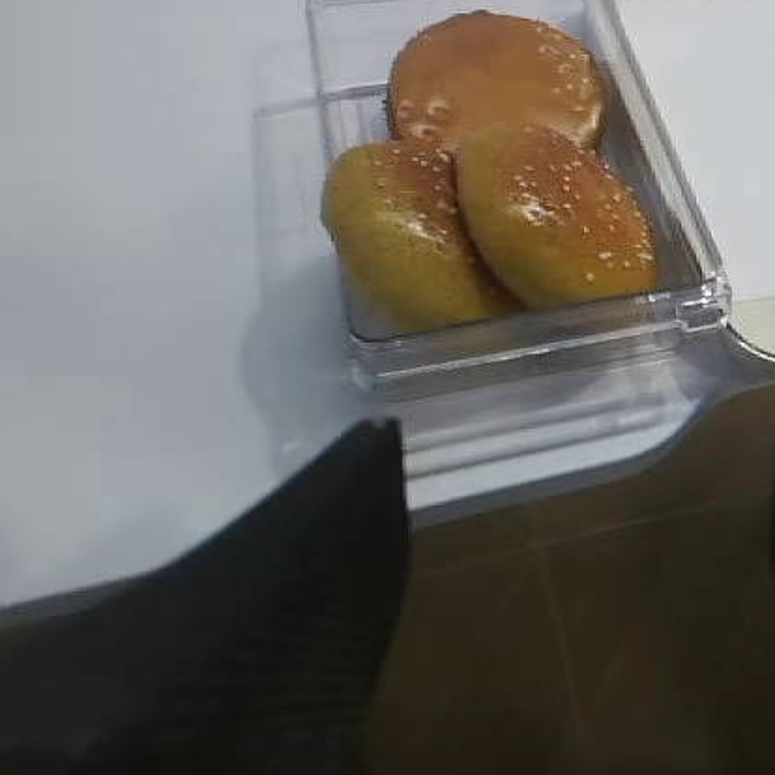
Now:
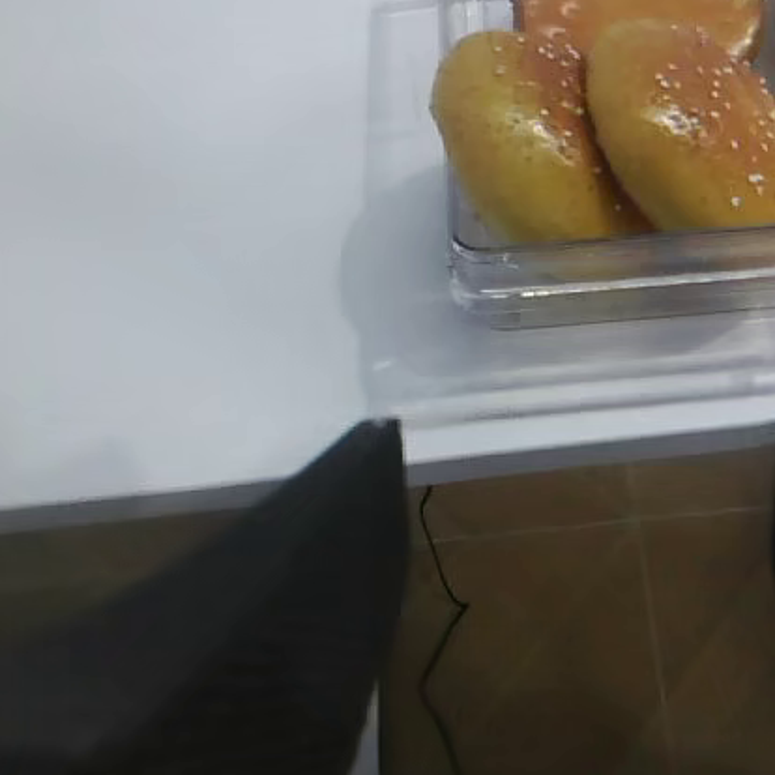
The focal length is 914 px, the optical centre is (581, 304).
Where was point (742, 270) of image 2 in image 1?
[600, 333]
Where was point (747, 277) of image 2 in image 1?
[605, 340]
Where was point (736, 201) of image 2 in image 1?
[591, 276]
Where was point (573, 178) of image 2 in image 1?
[452, 270]
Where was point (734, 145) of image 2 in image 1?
[586, 230]
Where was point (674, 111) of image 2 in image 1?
[533, 206]
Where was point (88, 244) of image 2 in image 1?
[3, 357]
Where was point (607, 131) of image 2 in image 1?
[478, 228]
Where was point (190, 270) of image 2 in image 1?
[104, 373]
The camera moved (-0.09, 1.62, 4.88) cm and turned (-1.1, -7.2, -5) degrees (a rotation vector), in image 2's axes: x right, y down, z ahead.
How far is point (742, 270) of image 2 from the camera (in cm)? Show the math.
Same point in image 1: (600, 333)
Lens distortion: small
Without the rotation = (600, 333) rotated by (1.1, 7.2, 5) degrees = (714, 322)
Disparity in y = 322 − 270 = 52 px
Pixels from centre = 322 − 304 = 18 px
Depth = (focal length × move down − pixels from centre × move ahead) / disparity = (914 × 1.62 − 18 × 4.88) / 52 = (1480.68 − 87.84) / 52 = 1392.84 / 52 = 26.8 cm
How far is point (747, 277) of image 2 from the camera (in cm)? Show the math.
Same point in image 1: (605, 340)
Lens distortion: small
Without the rotation = (605, 340) rotated by (1.1, 7.2, 5) degrees = (718, 330)
Disparity in y = 330 − 277 = 53 px
Pixels from centre = 330 − 304 = 26 px
Depth = (focal length × move down − pixels from centre × move ahead) / disparity = (914 × 1.62 − 26 × 4.88) / 53 = (1480.68 − 126.88) / 53 = 1353.8 / 53 = 25.5 cm
